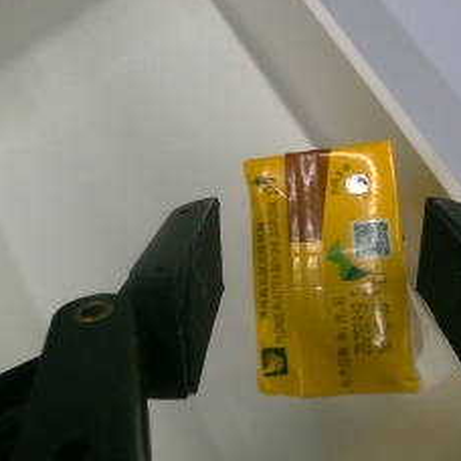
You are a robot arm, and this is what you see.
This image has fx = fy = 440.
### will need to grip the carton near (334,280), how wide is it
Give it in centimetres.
3.8 centimetres

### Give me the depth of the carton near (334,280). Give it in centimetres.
10.9 centimetres

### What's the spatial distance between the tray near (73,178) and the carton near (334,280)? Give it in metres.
0.193 metres

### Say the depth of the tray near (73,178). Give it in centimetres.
24.4 centimetres

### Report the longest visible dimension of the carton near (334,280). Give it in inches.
2.4 inches

